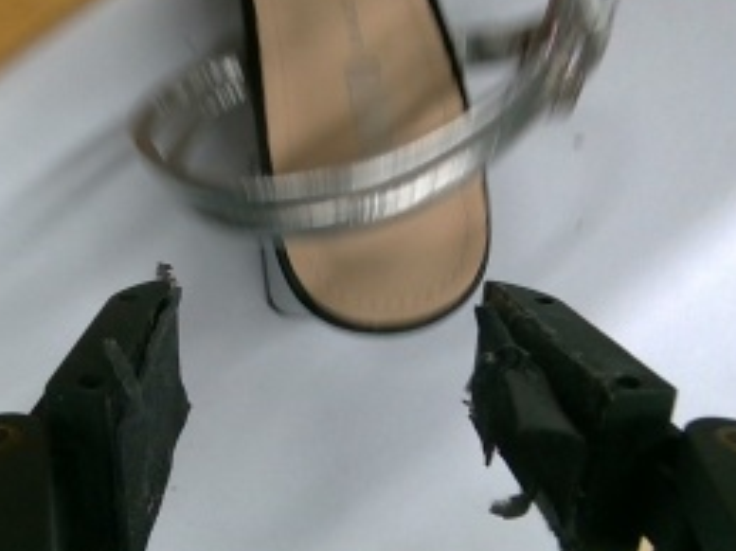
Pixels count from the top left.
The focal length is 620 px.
Prompt: If you measured straight from point (555, 481) to point (157, 106) with a ruler, what would you get (centimeters)? A rough figure will do. Digits only.
Response: 16

Prompt: Which one is less deep in the scene, point (555, 481) or point (353, 393)?
Response: point (555, 481)

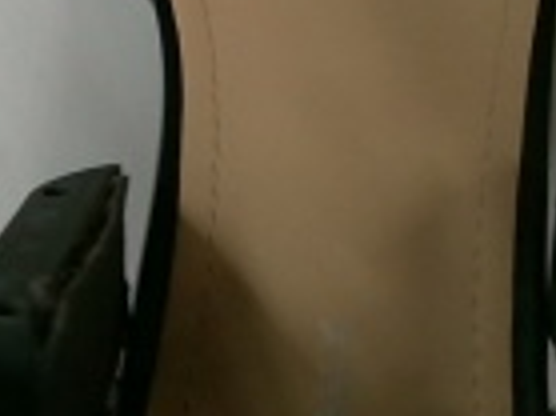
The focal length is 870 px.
Prompt: If you measured straight from point (14, 90) to point (314, 354) with a ruler, what would you get (centimeters)? A rough figure will do. Digits only.
Response: 8

